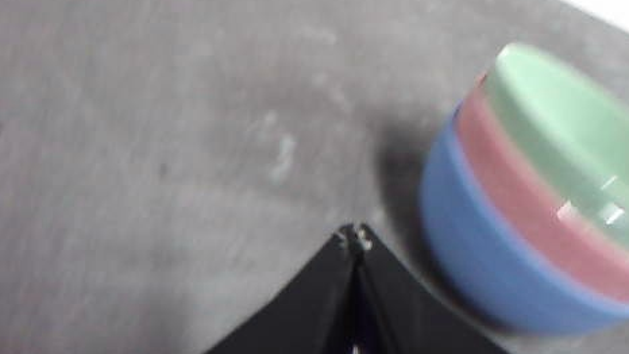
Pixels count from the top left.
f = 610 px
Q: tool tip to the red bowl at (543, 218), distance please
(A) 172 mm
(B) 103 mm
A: A
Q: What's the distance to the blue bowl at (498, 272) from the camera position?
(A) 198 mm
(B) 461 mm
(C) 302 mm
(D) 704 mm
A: C
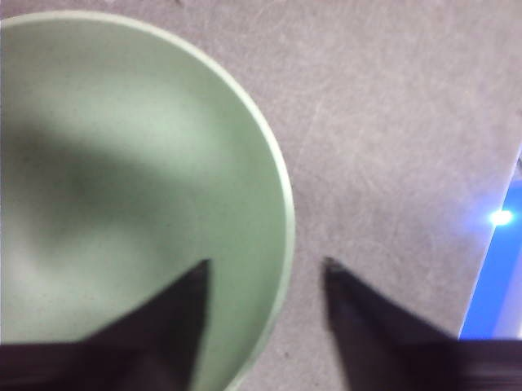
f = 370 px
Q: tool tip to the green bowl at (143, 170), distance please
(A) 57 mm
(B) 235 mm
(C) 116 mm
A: C
